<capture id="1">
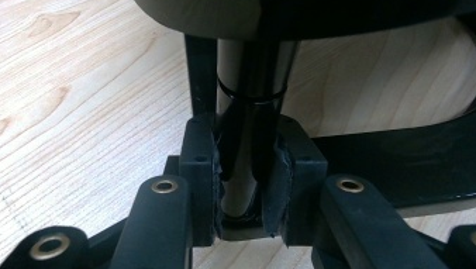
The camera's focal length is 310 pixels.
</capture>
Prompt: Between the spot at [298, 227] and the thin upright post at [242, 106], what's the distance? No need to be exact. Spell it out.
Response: Four centimetres.

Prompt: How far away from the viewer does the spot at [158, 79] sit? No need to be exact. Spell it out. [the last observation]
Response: Eighteen centimetres.

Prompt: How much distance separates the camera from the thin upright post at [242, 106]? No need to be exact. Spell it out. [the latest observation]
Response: Eight centimetres.

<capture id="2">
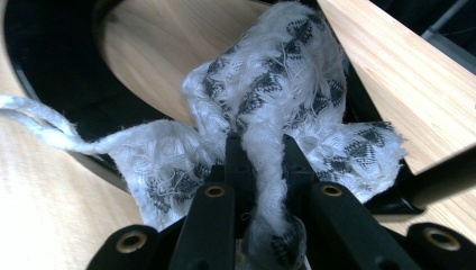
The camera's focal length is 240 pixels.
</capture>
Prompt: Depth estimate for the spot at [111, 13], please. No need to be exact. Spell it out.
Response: Eighteen centimetres.

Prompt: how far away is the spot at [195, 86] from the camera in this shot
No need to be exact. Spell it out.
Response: Eleven centimetres.

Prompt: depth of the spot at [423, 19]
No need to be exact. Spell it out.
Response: One hundred forty-nine centimetres.

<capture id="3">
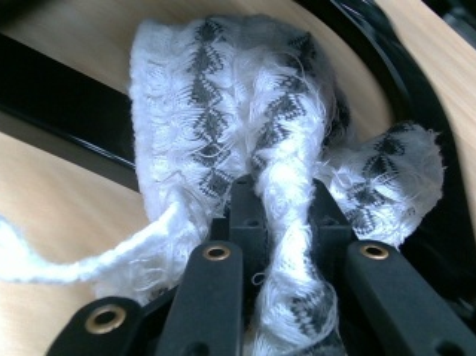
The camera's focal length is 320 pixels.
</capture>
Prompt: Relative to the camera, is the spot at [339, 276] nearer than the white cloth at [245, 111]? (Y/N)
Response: Y.

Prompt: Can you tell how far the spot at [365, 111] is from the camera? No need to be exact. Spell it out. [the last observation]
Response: Nineteen centimetres.

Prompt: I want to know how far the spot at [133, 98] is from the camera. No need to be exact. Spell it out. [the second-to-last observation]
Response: Twelve centimetres.

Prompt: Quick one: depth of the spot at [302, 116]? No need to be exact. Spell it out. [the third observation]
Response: Nine centimetres.

